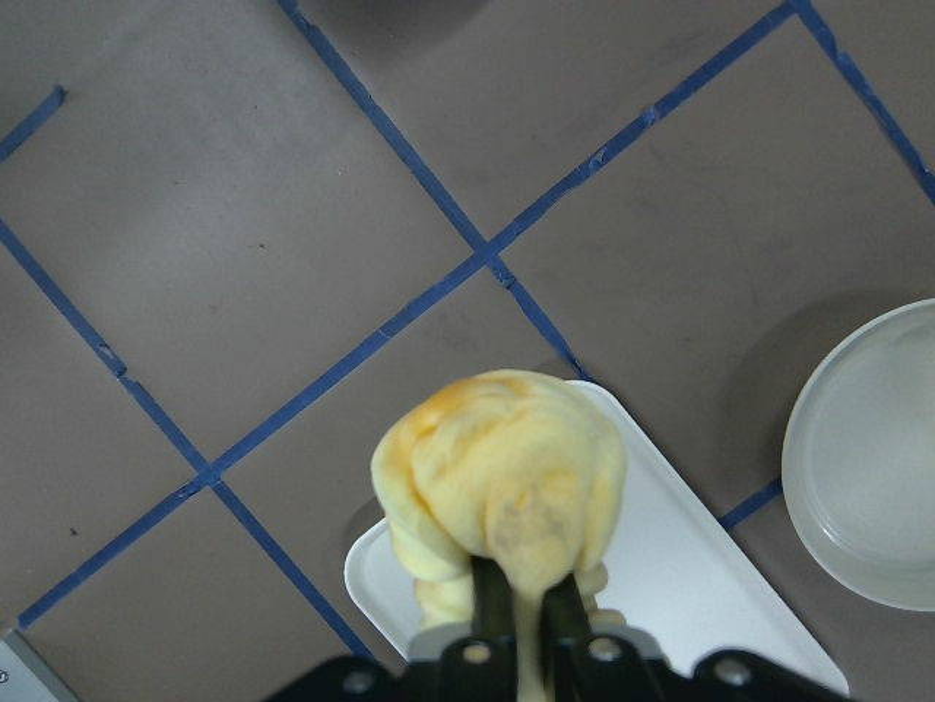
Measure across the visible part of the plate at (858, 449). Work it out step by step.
Actual size ≈ 17.0 cm
Edge pixels: (859, 329), (859, 593)
Apparent size = 593 − 329 = 264 px
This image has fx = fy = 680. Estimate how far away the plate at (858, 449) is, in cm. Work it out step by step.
Distance from the camera = focal length × actual size ÷ apparent size = 680 × 17.0 ÷ 264 = 43.8 cm
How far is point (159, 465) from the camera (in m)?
0.461
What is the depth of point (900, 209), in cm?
41.8
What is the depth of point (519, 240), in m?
0.430
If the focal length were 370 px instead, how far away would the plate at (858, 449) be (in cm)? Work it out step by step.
Distance from the camera = focal length × actual size ÷ apparent size = 370 × 17.0 ÷ 264 = 23.8 cm
